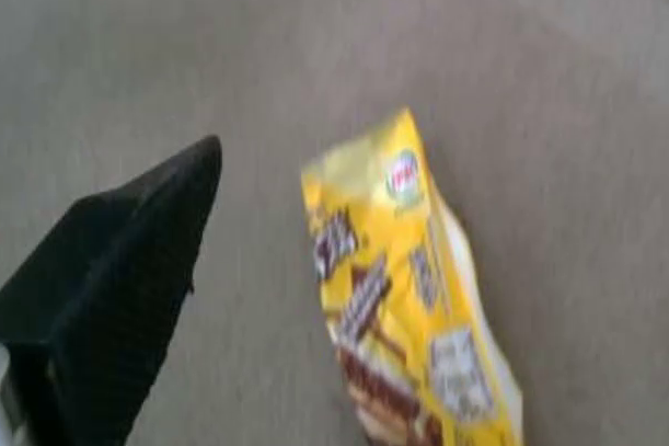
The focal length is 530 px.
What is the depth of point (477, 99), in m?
0.301
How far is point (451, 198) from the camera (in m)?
0.281
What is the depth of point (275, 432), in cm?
24.8
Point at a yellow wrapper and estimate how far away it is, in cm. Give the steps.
Location: (433, 390)
Opposite edges: (335, 347), (478, 298)
Size in pixels = √((478 − 335)² + (347 − 298)²) = 151 px
True size ≈ 7.0 cm
Distance from the camera = focal length × true size ÷ size in pixels = 530 × 7.0 ÷ 151 = 24.6 cm
